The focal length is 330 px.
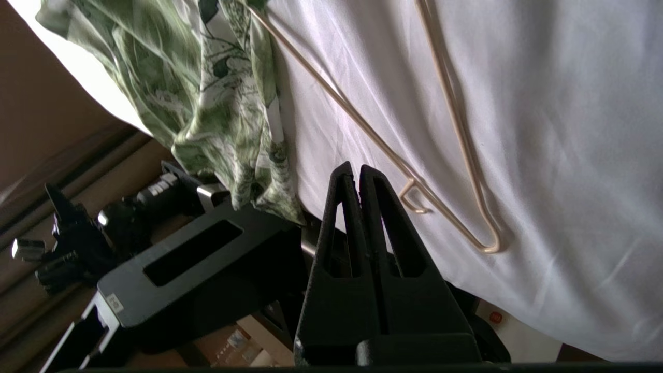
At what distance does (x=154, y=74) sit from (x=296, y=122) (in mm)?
221

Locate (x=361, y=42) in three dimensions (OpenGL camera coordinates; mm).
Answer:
(15, 72, -165)

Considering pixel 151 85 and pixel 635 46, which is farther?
pixel 151 85

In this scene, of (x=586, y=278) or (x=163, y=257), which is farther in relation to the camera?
(x=163, y=257)

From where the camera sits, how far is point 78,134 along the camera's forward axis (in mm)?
1384

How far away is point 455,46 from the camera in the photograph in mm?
134

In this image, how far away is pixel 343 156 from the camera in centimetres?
26.1

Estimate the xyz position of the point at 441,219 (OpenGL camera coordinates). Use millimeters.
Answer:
(76, -23, -231)

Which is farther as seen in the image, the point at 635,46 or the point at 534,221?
the point at 534,221

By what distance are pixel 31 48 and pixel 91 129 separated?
0.345m

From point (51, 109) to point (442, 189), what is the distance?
1678 millimetres

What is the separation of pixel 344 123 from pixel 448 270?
159mm

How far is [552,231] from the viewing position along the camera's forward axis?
17.8cm

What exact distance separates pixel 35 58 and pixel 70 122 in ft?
0.827

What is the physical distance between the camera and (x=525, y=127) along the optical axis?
13.9 cm

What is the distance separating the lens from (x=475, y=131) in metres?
0.156

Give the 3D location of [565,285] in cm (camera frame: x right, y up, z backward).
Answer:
(14.8, -6.3, -20.8)

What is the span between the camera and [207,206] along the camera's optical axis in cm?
67.7

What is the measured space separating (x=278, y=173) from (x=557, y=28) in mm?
264

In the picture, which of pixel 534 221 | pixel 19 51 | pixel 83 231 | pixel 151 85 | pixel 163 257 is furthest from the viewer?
pixel 19 51

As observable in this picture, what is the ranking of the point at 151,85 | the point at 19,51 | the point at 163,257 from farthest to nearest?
the point at 19,51 → the point at 163,257 → the point at 151,85

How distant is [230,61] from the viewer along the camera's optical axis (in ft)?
0.852

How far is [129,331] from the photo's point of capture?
40.1cm
